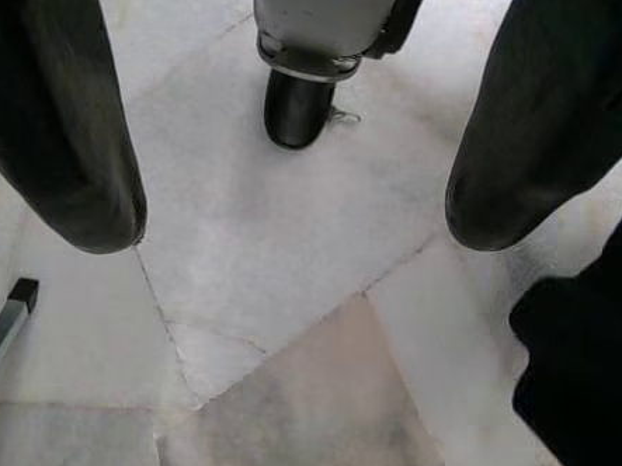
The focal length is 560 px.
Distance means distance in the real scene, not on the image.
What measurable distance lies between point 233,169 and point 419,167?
209mm

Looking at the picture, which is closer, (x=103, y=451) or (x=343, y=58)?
(x=343, y=58)

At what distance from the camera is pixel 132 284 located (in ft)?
1.987

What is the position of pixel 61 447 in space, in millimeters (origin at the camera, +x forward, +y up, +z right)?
(592, -239, -279)

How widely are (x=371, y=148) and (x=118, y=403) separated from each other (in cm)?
40.2

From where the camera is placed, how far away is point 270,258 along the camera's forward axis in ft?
2.042

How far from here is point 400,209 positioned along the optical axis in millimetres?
640

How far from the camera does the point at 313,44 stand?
349mm

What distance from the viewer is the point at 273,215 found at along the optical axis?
2.048ft

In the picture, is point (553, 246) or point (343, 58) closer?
point (343, 58)

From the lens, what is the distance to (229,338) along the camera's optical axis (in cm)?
61.5

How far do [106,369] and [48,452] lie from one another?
0.114 meters

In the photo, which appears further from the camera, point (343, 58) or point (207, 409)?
point (207, 409)

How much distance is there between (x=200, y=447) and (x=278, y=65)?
0.417 meters

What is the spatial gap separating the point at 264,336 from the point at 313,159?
20.5 cm

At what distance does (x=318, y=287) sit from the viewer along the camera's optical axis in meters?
0.628

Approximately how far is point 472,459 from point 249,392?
27.4cm

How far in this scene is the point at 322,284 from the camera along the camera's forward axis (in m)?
0.628

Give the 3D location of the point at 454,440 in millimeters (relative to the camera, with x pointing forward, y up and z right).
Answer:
(640, -242, 167)

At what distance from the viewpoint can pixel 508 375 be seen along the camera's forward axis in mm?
648

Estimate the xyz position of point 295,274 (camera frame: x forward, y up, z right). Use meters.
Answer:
(0.625, -0.047, -0.018)
